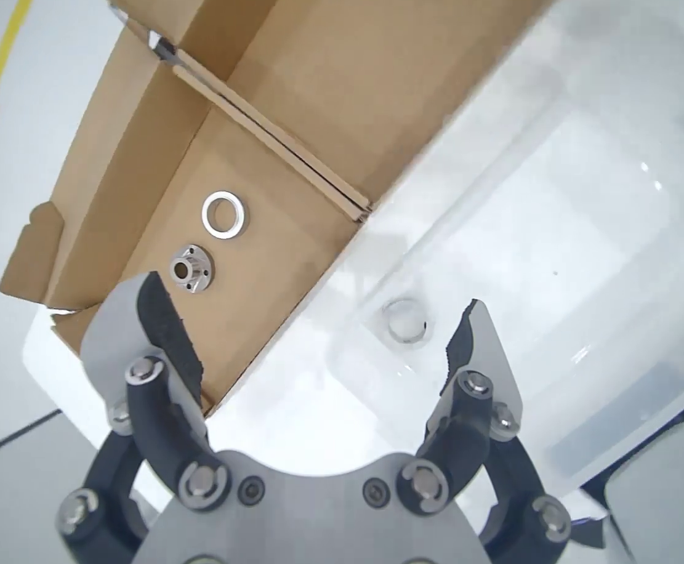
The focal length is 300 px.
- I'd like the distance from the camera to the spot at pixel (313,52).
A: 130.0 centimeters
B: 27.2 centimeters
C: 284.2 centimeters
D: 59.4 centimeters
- B
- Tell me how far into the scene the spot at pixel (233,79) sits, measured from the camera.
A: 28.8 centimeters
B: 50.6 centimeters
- A
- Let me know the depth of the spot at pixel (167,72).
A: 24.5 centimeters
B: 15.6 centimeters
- A
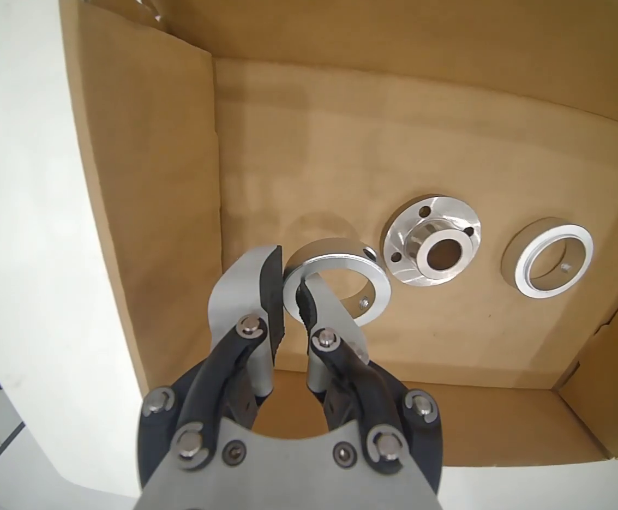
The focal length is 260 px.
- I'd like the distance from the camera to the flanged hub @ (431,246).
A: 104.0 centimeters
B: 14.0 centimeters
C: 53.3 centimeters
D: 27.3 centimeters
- B
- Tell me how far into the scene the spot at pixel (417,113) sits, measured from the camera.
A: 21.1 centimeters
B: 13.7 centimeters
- B
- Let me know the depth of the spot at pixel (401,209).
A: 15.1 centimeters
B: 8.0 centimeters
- A
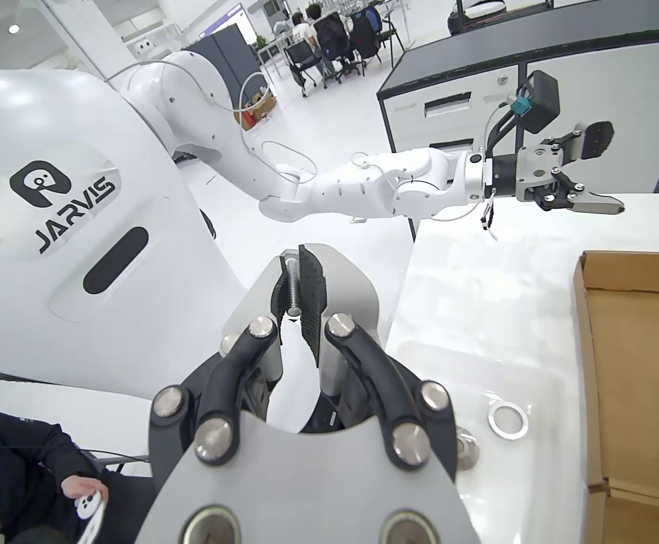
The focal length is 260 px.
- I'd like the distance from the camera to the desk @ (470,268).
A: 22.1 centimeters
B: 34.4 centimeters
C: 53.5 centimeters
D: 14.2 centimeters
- C
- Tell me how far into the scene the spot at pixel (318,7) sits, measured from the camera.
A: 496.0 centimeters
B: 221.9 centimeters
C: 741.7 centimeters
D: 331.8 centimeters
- D
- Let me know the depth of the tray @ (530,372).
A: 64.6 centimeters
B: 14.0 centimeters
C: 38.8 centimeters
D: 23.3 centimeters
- C
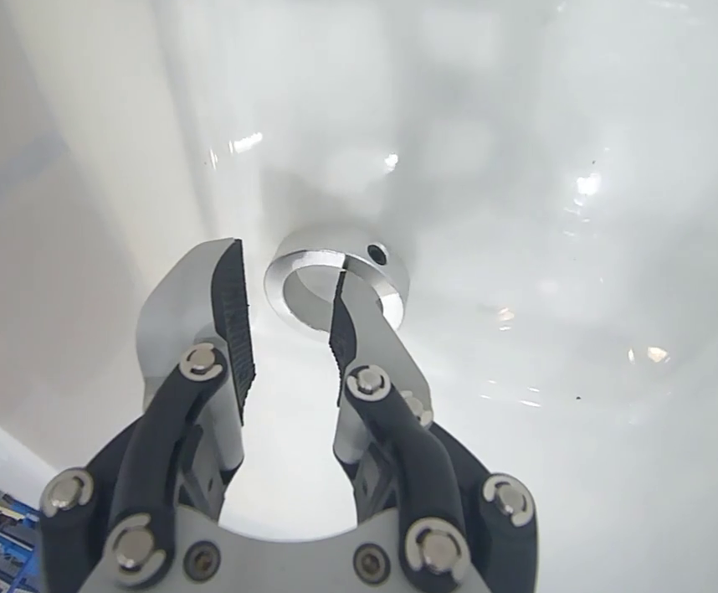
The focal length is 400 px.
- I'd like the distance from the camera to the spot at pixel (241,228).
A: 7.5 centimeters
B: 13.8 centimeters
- B
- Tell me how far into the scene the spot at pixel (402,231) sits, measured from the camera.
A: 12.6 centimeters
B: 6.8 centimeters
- A
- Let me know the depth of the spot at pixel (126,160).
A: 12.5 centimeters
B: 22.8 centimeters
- A
